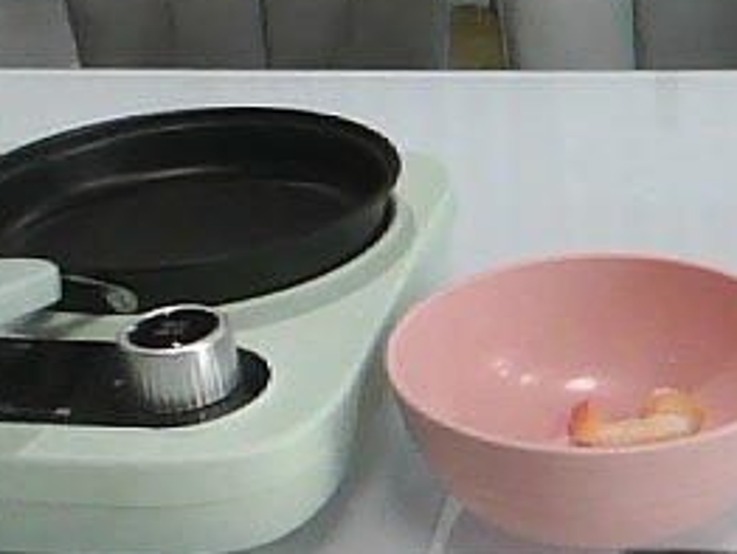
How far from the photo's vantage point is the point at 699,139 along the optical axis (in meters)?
0.762

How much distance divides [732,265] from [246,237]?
22.2 cm

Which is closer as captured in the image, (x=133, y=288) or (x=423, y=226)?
(x=133, y=288)

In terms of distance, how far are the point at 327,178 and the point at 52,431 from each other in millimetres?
204

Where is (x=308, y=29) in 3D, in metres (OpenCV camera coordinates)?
(-0.076, -0.320, 1.823)

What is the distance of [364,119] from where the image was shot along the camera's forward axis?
836 mm

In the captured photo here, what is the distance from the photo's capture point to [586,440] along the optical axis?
44.1cm

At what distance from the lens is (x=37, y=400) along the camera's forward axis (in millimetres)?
423

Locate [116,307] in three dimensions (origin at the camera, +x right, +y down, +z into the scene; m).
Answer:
(-0.082, 0.010, 0.472)

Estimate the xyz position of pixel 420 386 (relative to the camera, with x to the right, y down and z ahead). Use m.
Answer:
(0.016, 0.034, 0.434)

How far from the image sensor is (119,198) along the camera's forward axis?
58.1cm

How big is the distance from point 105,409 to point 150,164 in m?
0.202

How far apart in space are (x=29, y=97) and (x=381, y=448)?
520 millimetres

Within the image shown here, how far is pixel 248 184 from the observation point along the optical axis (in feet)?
1.925

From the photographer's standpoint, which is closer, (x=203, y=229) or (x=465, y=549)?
(x=465, y=549)

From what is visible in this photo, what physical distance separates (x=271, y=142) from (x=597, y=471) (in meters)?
0.270

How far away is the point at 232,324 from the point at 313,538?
0.241 feet

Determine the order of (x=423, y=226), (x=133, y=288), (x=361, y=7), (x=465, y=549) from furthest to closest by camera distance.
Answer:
(x=361, y=7) → (x=423, y=226) → (x=133, y=288) → (x=465, y=549)

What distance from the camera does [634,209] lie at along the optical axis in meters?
0.677

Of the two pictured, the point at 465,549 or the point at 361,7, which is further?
the point at 361,7

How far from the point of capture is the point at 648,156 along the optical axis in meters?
0.745

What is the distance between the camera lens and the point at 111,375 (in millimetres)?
432

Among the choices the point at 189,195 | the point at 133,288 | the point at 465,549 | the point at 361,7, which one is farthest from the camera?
the point at 361,7
